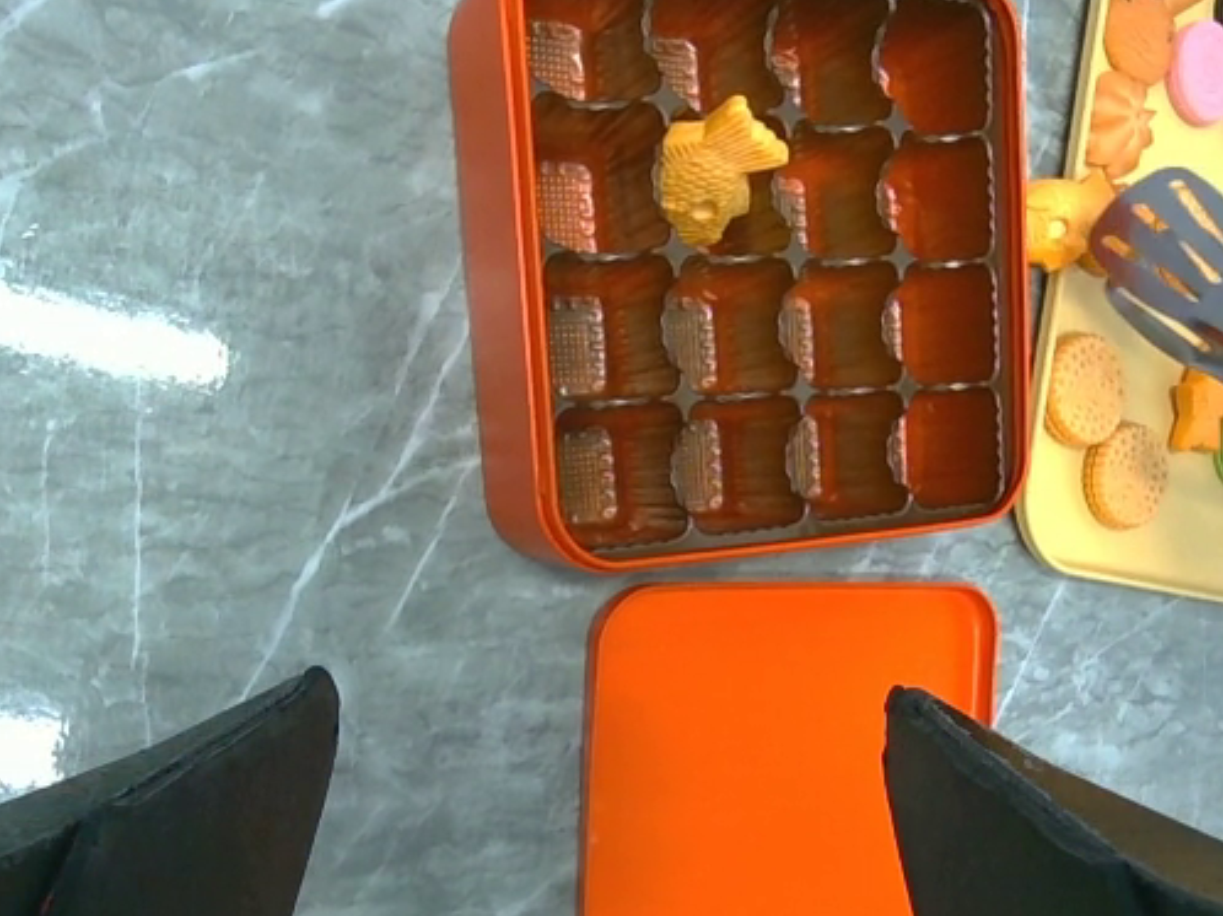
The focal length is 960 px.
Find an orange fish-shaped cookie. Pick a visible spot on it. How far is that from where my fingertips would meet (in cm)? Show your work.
Where the fingertips would meet: pixel (606, 703), depth ~ 14.9 cm
Orange fish-shaped cookie: pixel (710, 153), depth ~ 29.1 cm
Forward = object depth - fingertip depth = 29.1 - 14.9 = 14.2 cm
Right of the fingertips ~ 2.6 cm
Down from the fingertips ~ -15.0 cm
Distance = sqrt(forward**2 + right**2 + down**2) = sqrt(14.2**2 + 2.6**2 + (-15.0)**2) = 20.8 cm
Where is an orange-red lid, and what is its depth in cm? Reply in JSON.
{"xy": [742, 907], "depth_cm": 37.5}
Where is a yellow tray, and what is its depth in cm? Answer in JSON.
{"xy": [1184, 551], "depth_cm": 47.0}
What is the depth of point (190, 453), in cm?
27.8
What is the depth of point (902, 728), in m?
0.140
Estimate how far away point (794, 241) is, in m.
0.315
